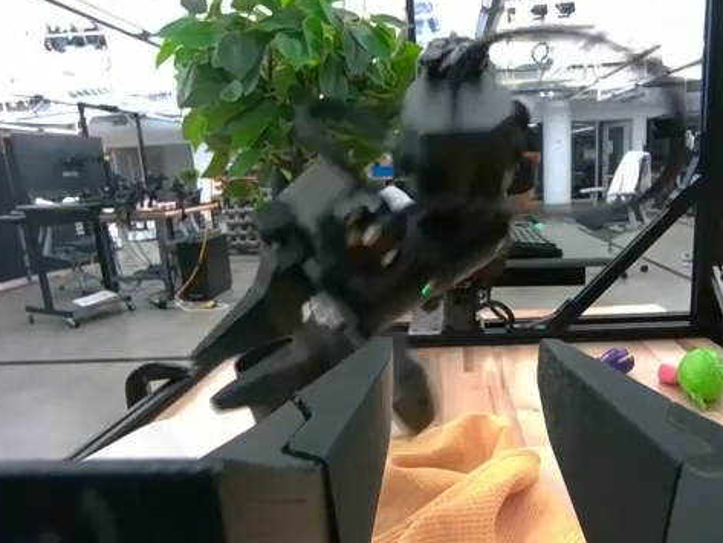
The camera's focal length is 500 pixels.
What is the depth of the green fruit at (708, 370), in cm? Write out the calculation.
True size: about 5.8 cm
Endpoints: (686, 393), (721, 357)
Size in pixels = sqrt((721 - 686)^2 + (393 - 357)^2) = 50 px
Distance = focal length * true size / size in pixels = 500 * 5.8 / 50 = 58.0 cm
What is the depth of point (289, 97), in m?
0.387
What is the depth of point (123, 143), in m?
4.811
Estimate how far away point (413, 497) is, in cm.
35.8
